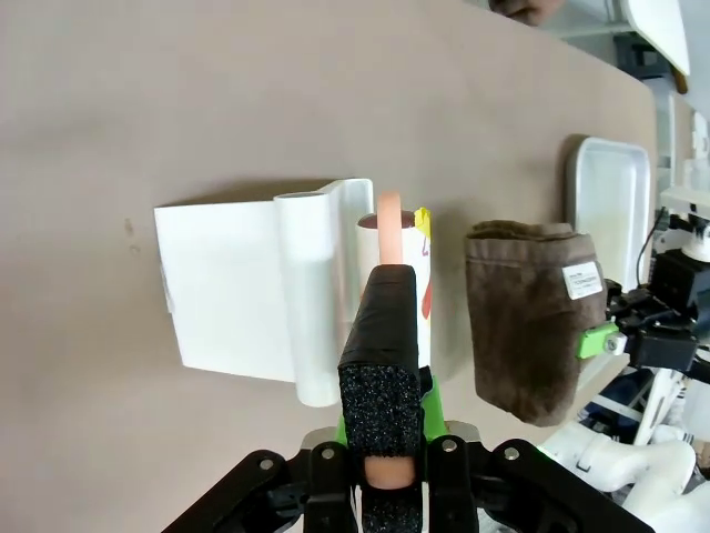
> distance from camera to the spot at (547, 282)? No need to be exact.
262 mm
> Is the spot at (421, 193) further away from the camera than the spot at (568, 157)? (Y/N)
N
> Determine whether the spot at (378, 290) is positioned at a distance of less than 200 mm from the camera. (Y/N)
Y
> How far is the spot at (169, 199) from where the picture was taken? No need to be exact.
220 mm
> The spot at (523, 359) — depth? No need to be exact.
295 mm
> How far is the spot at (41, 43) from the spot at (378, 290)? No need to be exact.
235 mm
